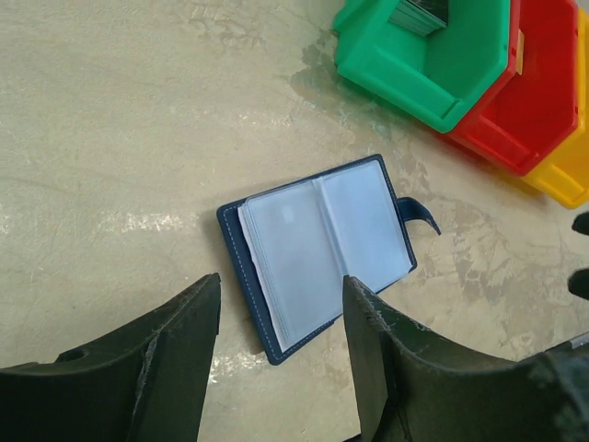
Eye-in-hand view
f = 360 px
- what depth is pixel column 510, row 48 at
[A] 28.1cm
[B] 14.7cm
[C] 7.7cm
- A
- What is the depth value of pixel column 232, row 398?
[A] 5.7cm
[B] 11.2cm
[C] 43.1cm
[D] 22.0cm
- D
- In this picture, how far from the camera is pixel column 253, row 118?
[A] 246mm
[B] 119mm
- A
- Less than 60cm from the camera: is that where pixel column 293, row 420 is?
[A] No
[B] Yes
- B
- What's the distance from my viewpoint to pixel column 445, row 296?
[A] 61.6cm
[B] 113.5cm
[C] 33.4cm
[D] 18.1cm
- C
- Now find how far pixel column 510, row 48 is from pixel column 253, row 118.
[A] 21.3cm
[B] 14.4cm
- A
